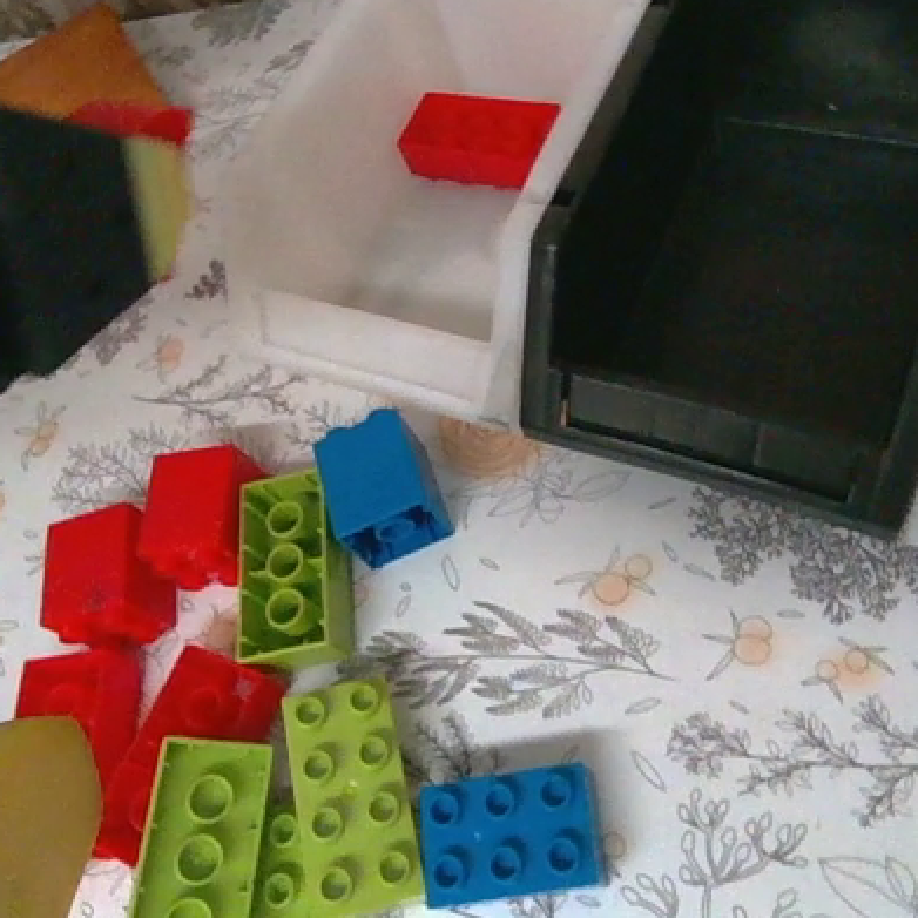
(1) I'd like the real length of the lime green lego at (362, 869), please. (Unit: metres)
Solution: About 0.06 m
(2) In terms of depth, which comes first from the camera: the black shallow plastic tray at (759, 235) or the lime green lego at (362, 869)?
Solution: The lime green lego
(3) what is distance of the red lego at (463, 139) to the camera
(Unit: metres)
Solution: About 0.38 m
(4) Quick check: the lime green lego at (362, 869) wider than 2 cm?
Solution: Yes
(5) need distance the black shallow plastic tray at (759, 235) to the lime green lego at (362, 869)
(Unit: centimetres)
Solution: About 25 cm
